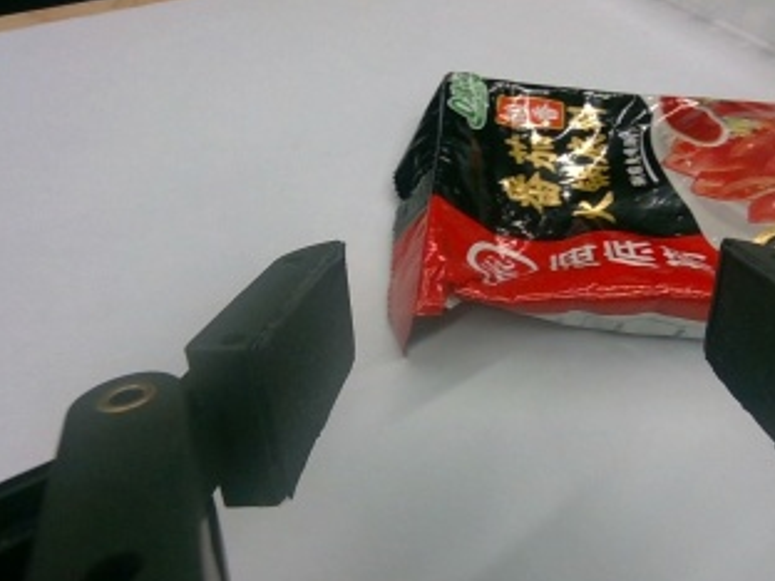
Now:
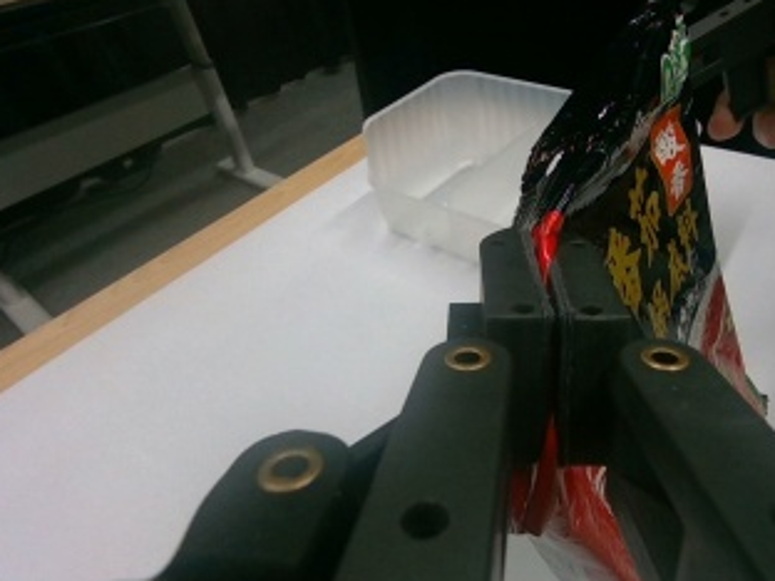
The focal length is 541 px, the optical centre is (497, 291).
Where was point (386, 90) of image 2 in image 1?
out of view
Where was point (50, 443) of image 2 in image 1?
[263, 39]
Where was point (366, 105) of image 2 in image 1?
out of view
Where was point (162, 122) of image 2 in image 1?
out of view
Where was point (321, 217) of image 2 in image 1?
out of view
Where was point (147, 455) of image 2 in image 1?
[348, 67]
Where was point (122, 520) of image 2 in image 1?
[322, 99]
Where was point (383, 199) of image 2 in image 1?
out of view
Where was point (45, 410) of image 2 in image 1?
[261, 18]
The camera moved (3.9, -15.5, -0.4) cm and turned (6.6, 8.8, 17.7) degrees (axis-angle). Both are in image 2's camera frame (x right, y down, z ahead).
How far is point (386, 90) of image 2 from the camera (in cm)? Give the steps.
Match in image 1: out of view, so can't triangulate
Estimated depth ≈ 151.6 cm
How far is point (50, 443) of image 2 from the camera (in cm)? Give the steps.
Match in image 1: (263, 39)
Lens distortion: small
Without the rotation = (263, 39) rotated by (-6.6, -8.8, -17.7) degrees = (107, 190)
Parallax in y = 190 - 443 = -253 px
Pixels from centre = 190 - 291 = -101 px
Depth = (focal length * move down - pixels from centre * move ahead) / parallax = (541 * (-15.5) - (-101) * (-0.4)) / (-253) = (-8385.5 - 40.4) / (-253) = -8425.9 / (-253) = 33.3 cm
